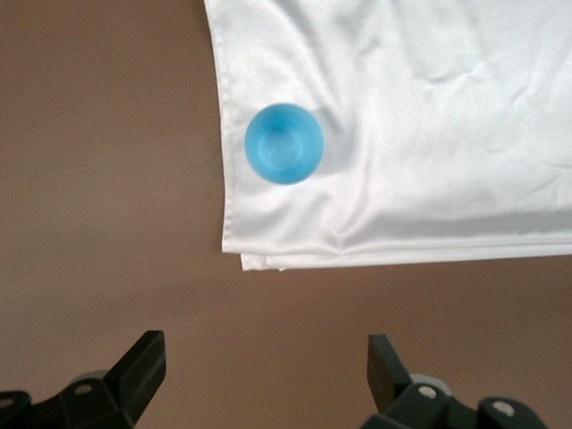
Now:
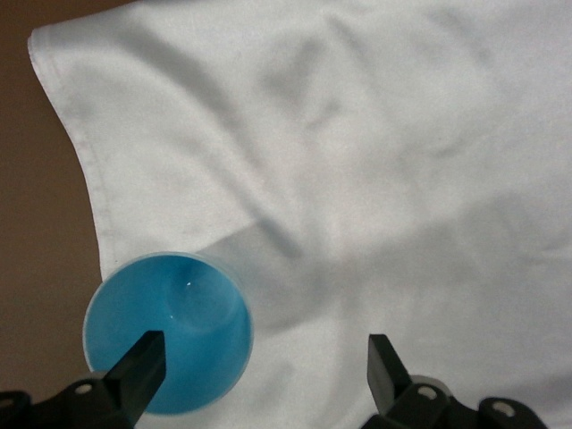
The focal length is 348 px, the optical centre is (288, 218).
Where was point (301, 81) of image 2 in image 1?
[359, 22]
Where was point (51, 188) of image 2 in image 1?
[193, 70]
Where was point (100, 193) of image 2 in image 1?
[225, 78]
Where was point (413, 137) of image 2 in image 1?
[421, 67]
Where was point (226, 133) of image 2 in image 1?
[309, 49]
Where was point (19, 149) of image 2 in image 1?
[175, 43]
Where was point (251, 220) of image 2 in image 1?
[316, 106]
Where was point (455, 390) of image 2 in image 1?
[419, 220]
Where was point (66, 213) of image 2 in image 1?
[201, 88]
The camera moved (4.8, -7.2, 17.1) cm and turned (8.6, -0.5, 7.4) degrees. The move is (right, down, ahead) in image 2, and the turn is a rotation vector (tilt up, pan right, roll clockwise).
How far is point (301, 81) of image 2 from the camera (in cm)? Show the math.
In image 1: (359, 22)
Lens distortion: small
With the camera's turn undone = (359, 22) rotated by (-8.6, 0.5, -7.4) degrees = (336, 79)
Parallax in x = 336 - 301 = 35 px
Pixels from centre = 336 - 288 = 48 px
Depth = (focal length * move right - pixels from centre * move ahead) / parallax = (348 * 4.8 - 48 * 17.1) / 35 = (1670.4 - 820.8) / 35 = 849.6 / 35 = 24.3 cm
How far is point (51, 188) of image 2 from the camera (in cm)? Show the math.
In image 1: (193, 70)
Lens distortion: small
With the camera's turn undone = (193, 70) rotated by (-8.6, 0.5, -7.4) degrees = (187, 141)
Parallax in x = 187 - 51 = 136 px
Pixels from centre = 187 - 288 = -101 px
Depth = (focal length * move right - pixels from centre * move ahead) / parallax = (348 * 4.8 - (-101) * 17.1) / 136 = (1670.4 - (-1727.1)) / 136 = 3397.5 / 136 = 25.0 cm
